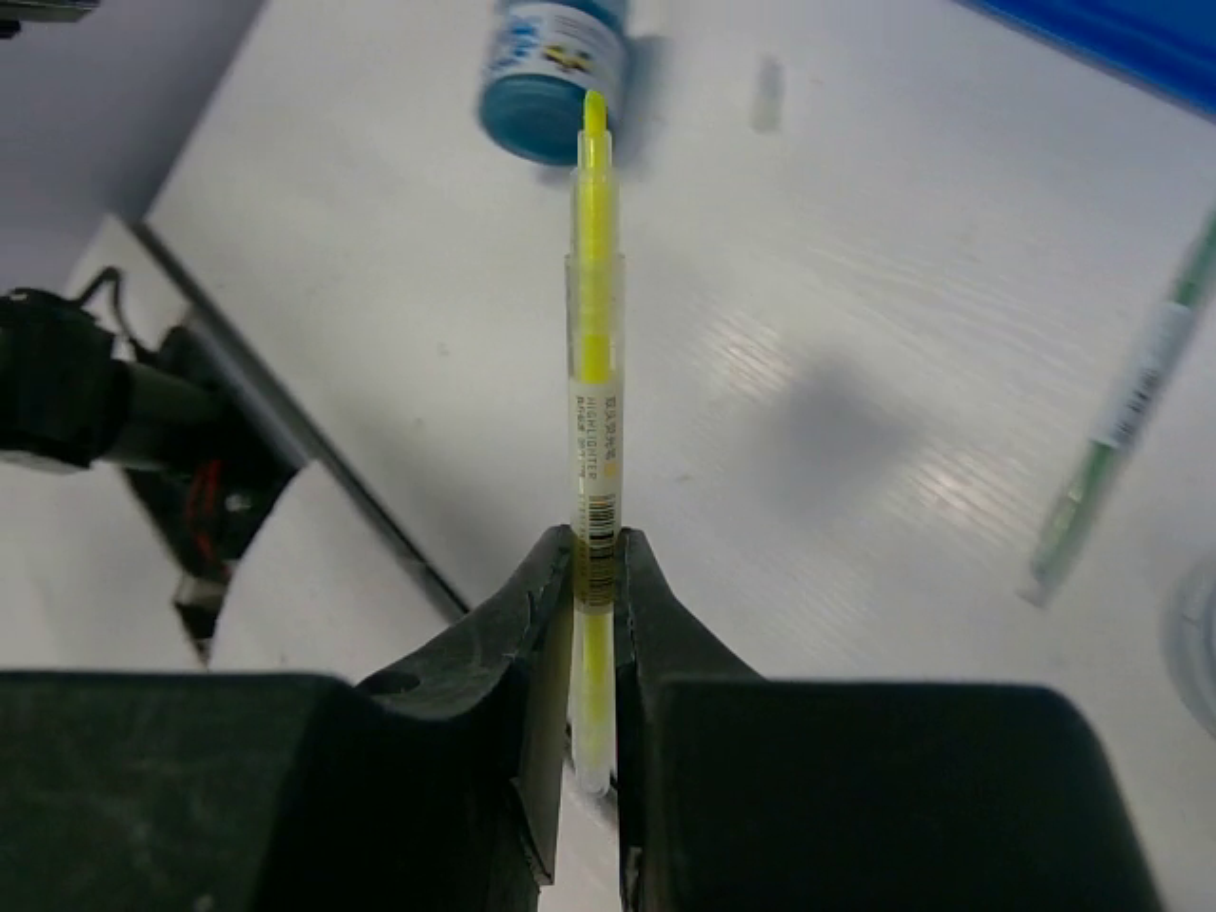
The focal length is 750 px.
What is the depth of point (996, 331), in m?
0.26
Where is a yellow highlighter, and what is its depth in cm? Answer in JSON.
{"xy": [593, 265], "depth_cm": 12.1}
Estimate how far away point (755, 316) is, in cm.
30.6
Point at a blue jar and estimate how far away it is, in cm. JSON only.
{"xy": [555, 52], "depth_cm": 32.0}
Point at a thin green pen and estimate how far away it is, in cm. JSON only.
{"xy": [1146, 375], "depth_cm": 23.1}
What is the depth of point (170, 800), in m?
0.03
